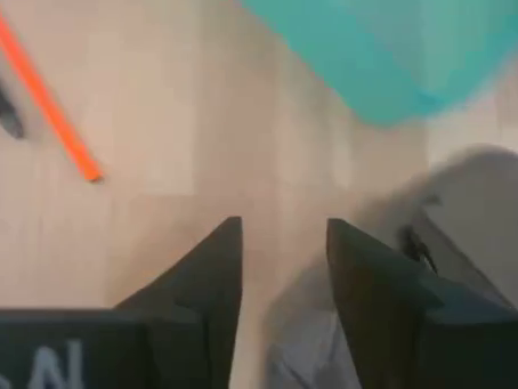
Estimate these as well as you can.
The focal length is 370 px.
**If this photo were printed on thin paper, held up to a light and viewed from the back, on which side would the orange pencil @ <3, 37> be: right or left?
1: right
2: left**
1

**From the camera's point of view, which way should the gripper move to reach the orange pencil @ <3, 37>, left or right?
1: right
2: left**
2

**To centre the black pen @ <1, 110> in the frame, would a left or right pan of the camera help?
1: right
2: left**
2

